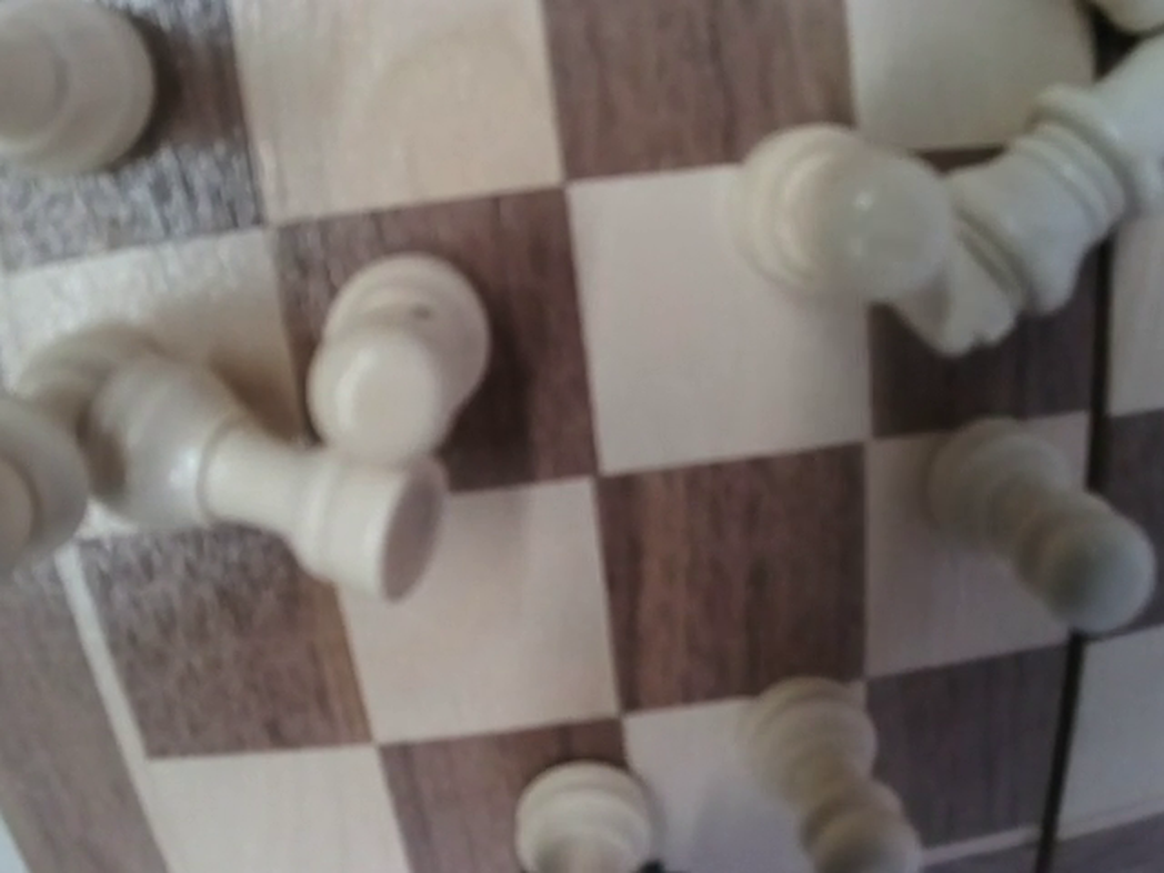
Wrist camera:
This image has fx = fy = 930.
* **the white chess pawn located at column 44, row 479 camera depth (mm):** 68
